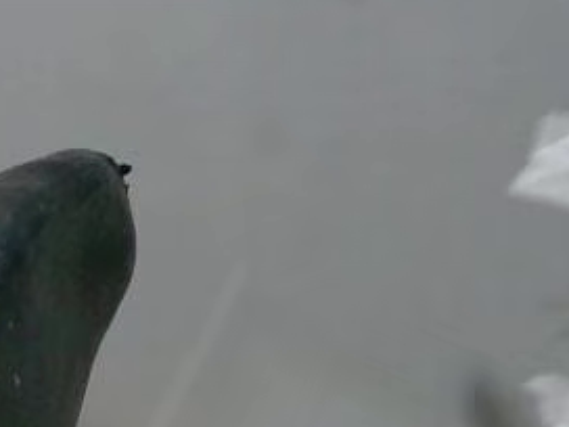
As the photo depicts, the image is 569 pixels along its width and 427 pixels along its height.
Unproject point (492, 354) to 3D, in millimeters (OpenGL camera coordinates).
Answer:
(77, -52, -313)

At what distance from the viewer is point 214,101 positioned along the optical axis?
0.29 metres

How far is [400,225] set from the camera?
11.40 inches

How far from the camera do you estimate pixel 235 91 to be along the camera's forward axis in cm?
28.7

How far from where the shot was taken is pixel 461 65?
0.23m

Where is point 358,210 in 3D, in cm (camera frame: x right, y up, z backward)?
(2.6, 0.1, -29.5)

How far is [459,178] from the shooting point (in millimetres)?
261

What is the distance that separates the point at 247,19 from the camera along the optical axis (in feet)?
0.86

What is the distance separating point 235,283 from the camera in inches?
14.37

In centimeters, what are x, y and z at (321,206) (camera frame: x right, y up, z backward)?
(1.3, 0.3, -30.4)

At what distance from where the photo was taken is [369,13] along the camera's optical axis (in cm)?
23.7

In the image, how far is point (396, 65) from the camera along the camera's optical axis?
24.5 centimetres
